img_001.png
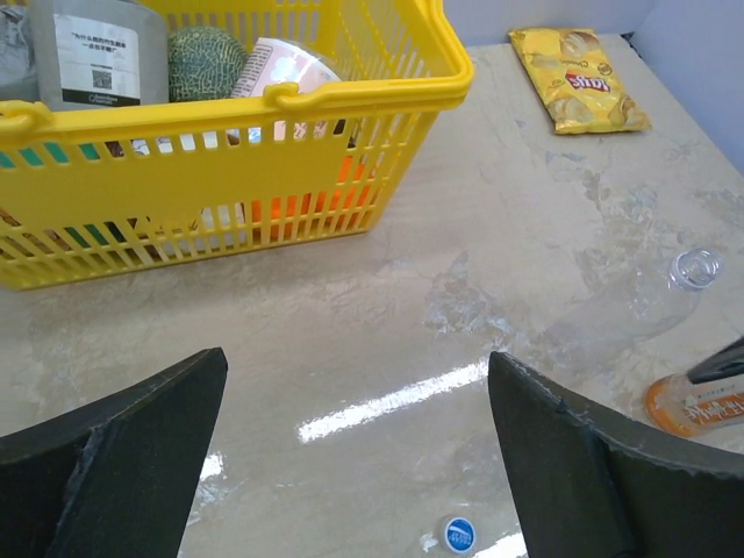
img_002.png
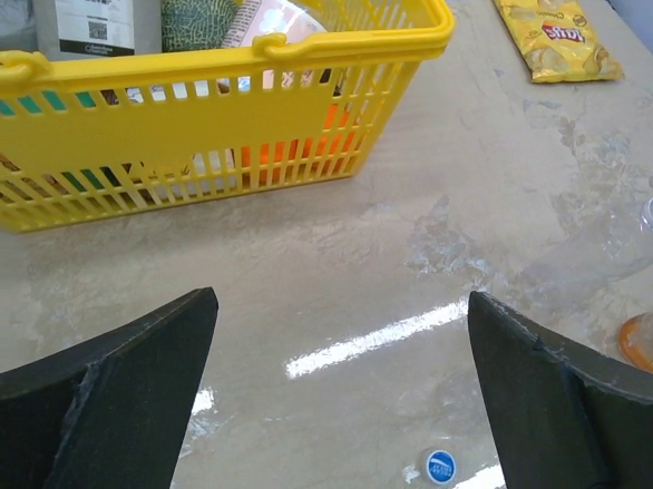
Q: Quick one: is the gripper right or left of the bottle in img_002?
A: left
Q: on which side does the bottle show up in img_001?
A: right
